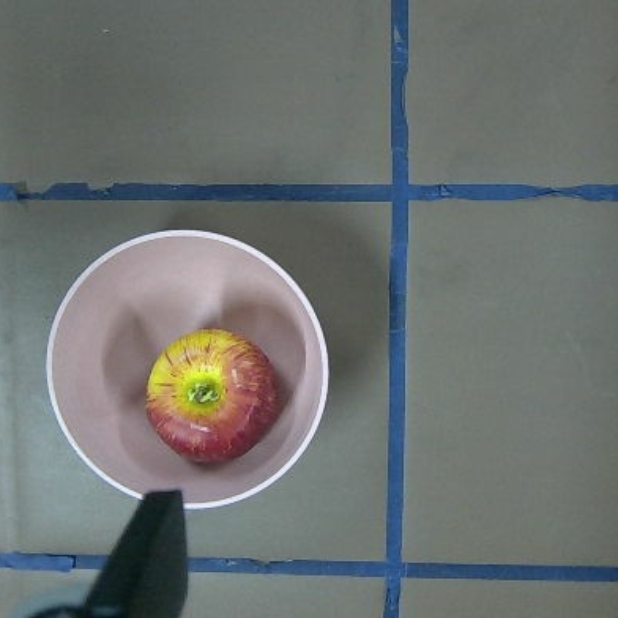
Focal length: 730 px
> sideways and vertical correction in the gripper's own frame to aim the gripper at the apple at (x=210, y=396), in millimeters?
86 to the left, then 46 down
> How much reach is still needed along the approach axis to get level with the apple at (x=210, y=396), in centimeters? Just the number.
22.4
